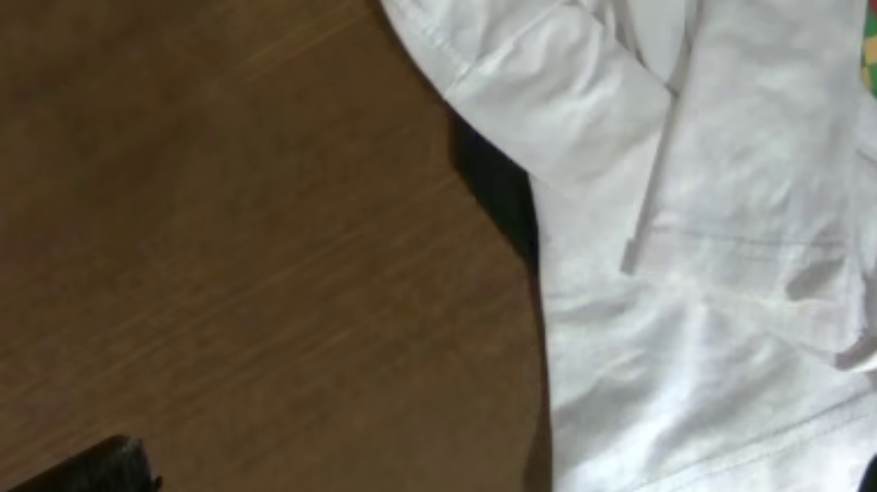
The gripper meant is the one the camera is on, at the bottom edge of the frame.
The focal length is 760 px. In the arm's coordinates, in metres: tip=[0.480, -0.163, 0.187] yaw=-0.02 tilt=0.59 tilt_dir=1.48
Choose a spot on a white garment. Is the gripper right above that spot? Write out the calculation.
White garment: at (622, 1)
Spot straight below the gripper: (484, 374)
Gap right in the image ~ 0.048 m
Gap up in the image ~ 0.135 m
Image right, in the arm's axes = (cos(yaw), sin(yaw)) = (cos(-0.02), sin(-0.02)) = (1.000, -0.020)
Image up, in the arm's axes = (-sin(yaw), cos(yaw)) = (0.020, 1.000)
Move = gap right * image right + gap up * image up = 0.048 * (1.000, -0.020) + 0.135 * (0.020, 1.000) = (0.051, 0.134) m
Goal = tip + move = (0.480, -0.163) + (0.051, 0.134) = (0.531, -0.029) m
Length of the move = sqrt(0.051**2 + 0.134**2) = 0.143 m
Lined up (within 0.02 m)? 0.143 >= 0.02, so no
